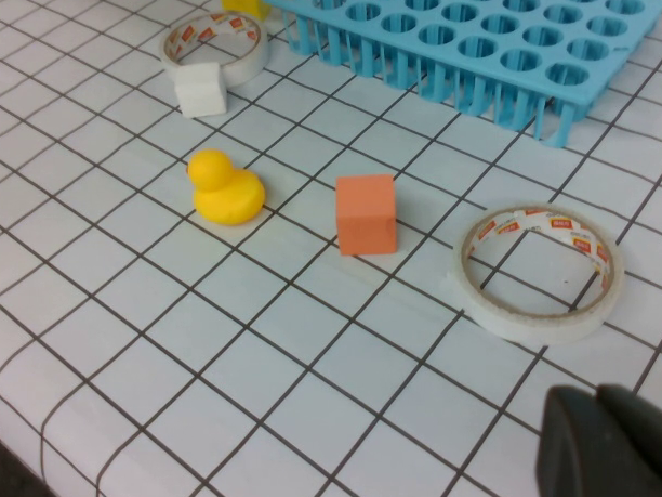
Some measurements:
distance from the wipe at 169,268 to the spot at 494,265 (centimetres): No wipe visible.
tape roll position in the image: 538,271
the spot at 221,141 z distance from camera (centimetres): 50.1
